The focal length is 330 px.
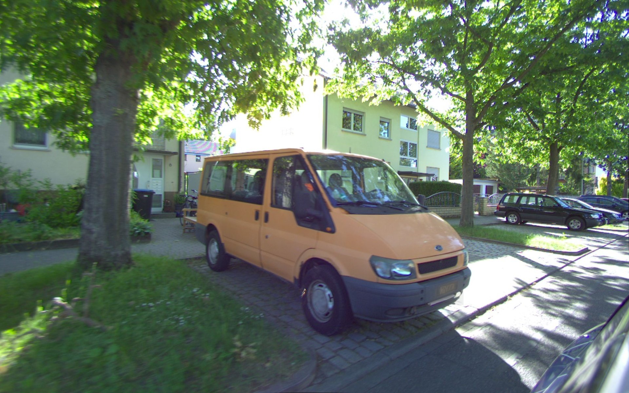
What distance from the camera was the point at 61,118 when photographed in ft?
16.3

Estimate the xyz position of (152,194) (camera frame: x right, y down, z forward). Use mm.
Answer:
(-6082, 69, 12541)

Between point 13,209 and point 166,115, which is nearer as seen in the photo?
point 166,115

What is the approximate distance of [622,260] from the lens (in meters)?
7.78

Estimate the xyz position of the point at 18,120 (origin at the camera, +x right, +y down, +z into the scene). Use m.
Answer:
(-4.56, -1.09, 5.09)

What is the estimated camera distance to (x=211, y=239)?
5.83m

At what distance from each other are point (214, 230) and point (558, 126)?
1727 centimetres

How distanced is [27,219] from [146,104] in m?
4.01

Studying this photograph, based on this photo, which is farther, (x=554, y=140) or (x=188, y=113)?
(x=554, y=140)

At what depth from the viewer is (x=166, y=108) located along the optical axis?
22.6 feet

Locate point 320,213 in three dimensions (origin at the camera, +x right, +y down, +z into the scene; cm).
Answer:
(11, 21, 346)

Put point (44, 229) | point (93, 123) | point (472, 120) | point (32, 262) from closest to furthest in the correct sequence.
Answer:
point (93, 123) → point (32, 262) → point (44, 229) → point (472, 120)

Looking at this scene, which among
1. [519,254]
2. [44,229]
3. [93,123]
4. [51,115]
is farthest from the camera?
[519,254]

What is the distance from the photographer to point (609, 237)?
40.6ft

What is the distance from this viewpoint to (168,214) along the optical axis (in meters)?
12.0

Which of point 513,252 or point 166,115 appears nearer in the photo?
point 166,115

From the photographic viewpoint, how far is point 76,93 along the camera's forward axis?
4949 mm

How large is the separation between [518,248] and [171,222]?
1062 cm

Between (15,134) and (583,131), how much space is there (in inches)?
936

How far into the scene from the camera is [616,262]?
295 inches

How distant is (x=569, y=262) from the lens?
752 cm

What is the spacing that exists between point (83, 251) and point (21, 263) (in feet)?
6.36

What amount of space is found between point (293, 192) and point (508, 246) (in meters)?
8.14
